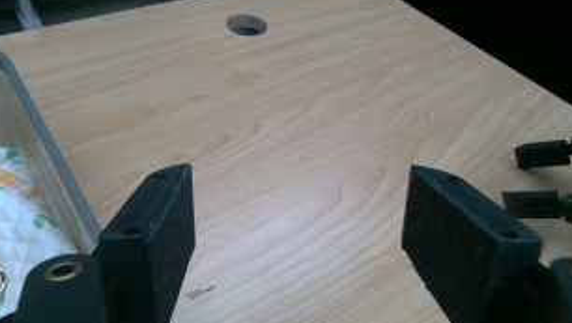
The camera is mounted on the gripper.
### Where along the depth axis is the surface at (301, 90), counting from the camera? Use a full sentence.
The surface at (301, 90) sits 16.5 inches from the camera.

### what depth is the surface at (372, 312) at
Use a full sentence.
The scene depth at the surface at (372, 312) is 10.7 inches.

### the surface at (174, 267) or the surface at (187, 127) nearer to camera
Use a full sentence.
Comparing the surface at (174, 267) and the surface at (187, 127), the smaller distance from the camera belongs to the surface at (174, 267).

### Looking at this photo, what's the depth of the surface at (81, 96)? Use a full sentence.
From the lens, the surface at (81, 96) is about 14.2 inches away.

